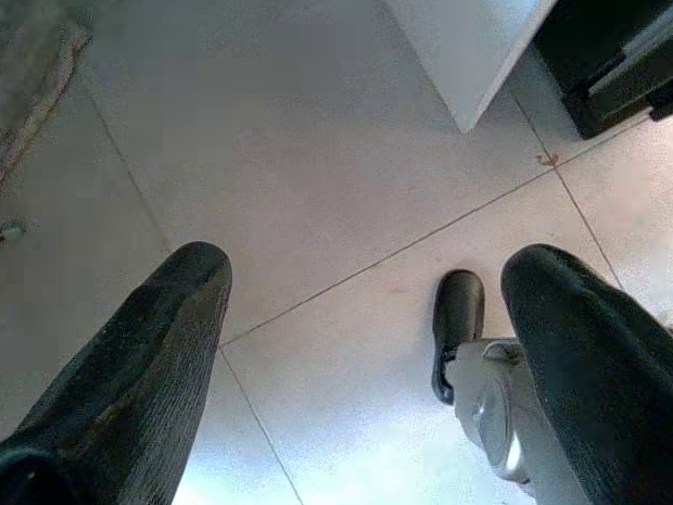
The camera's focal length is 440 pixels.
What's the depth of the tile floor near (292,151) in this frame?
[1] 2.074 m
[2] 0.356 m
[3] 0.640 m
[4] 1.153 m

[3]

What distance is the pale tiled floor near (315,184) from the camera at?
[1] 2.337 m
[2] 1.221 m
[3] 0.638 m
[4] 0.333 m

[3]

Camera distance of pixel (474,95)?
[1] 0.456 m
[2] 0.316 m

[1]

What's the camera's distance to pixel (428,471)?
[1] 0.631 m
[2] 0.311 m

[1]

